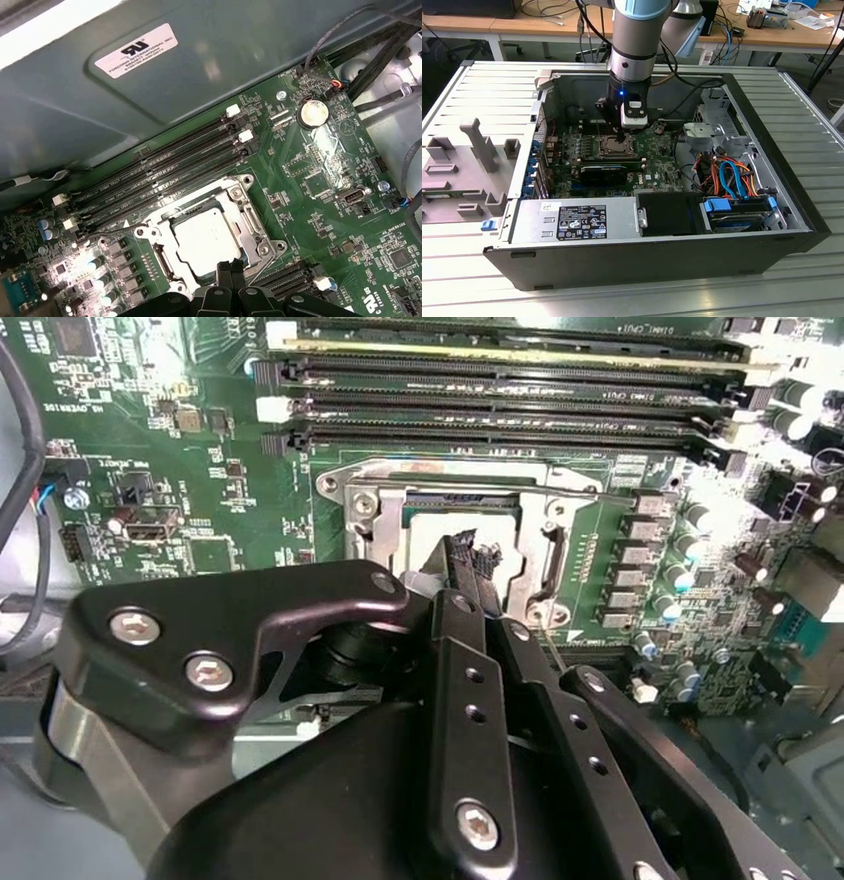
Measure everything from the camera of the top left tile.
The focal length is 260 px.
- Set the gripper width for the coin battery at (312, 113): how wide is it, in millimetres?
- 22 mm.
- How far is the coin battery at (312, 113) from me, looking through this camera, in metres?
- 0.19 m.
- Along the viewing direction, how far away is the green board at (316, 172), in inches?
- 8 in.
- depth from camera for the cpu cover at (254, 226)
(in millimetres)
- 192 mm.
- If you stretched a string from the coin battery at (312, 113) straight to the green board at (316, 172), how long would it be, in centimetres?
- 4 cm.
